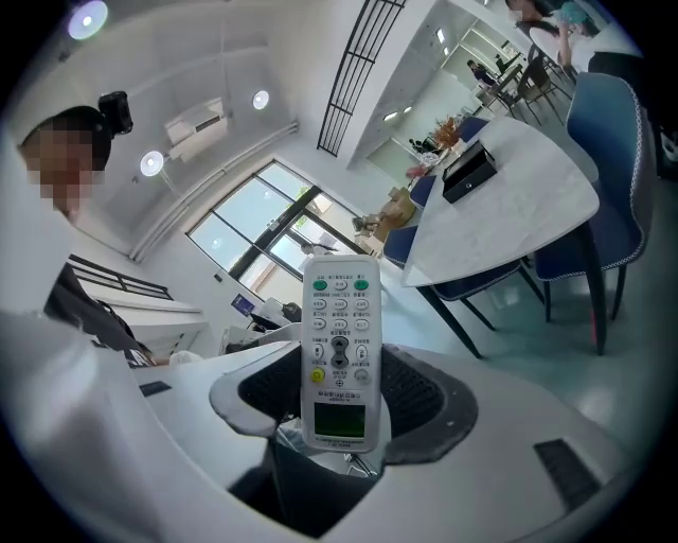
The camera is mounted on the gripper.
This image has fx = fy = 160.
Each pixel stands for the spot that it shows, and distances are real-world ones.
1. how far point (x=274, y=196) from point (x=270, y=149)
1.78 meters
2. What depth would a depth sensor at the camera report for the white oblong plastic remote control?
0.09 meters
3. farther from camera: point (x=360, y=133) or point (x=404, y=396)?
Point (x=360, y=133)
